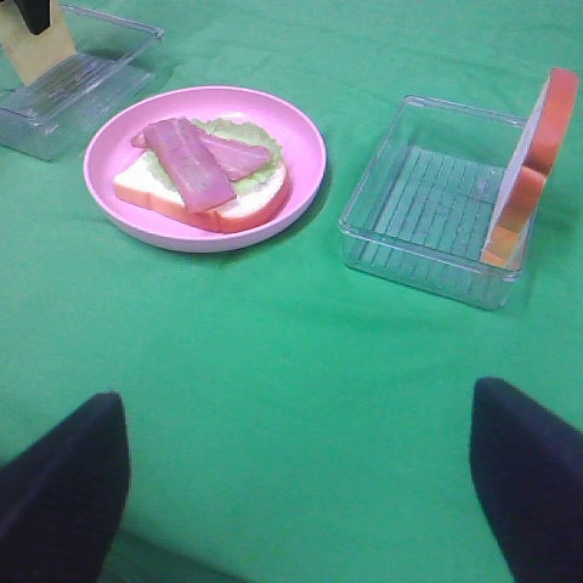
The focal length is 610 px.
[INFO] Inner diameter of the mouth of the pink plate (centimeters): 19.9
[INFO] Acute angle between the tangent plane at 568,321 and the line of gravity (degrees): 90
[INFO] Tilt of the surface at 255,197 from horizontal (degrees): 5
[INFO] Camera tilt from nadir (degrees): 39
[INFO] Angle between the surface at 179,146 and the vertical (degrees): 89
